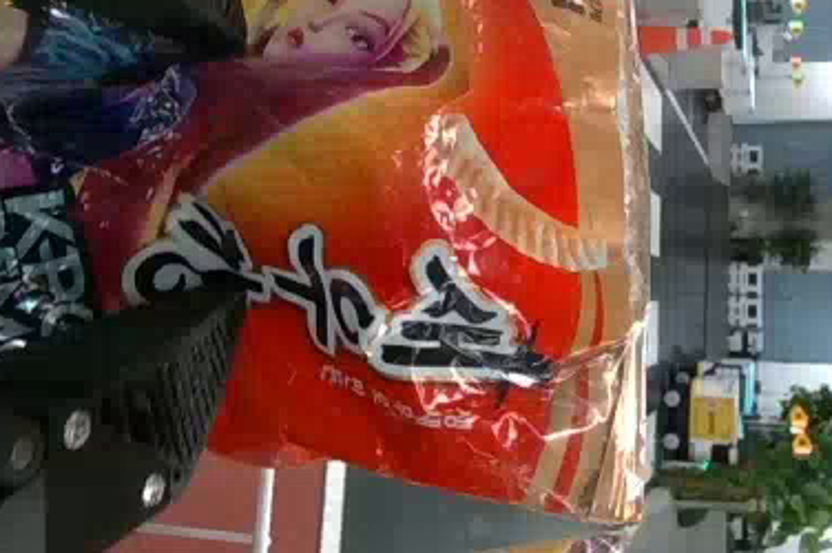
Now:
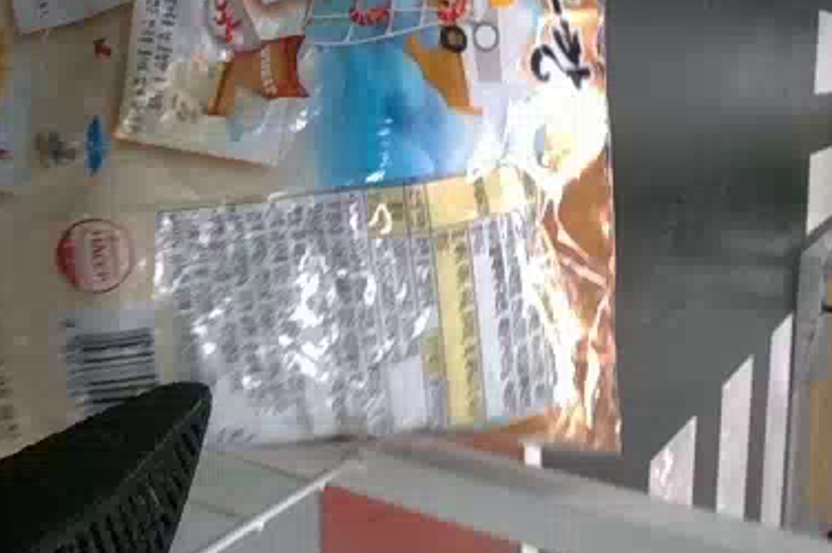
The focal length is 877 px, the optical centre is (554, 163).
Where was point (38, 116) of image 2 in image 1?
out of view
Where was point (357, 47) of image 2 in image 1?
out of view
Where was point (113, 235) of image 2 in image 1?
out of view
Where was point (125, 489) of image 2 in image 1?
on the gripper
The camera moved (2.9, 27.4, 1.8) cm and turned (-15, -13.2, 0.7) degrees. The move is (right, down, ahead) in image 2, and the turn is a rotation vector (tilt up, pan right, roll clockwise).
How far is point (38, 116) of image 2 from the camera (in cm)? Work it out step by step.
Match in image 1: out of view, so can't triangulate
Depth by eye ≈ 17.9 cm
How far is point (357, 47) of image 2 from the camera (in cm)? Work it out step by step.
Match in image 1: out of view, so can't triangulate
Depth by eye ≈ 18.2 cm
